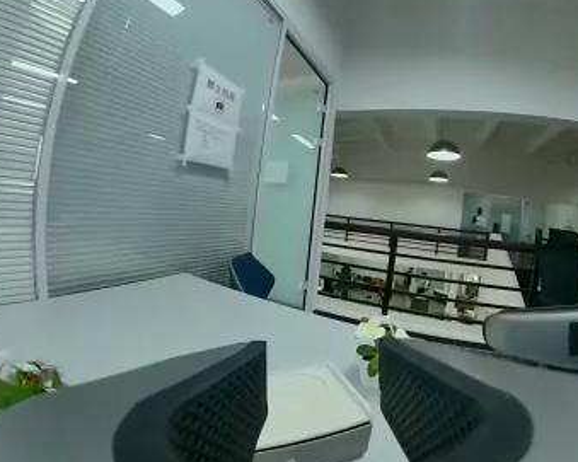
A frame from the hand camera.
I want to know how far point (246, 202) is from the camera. About 152.2 cm
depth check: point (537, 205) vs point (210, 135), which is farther Point (537, 205)
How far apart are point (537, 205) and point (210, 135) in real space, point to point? About 466.8 cm
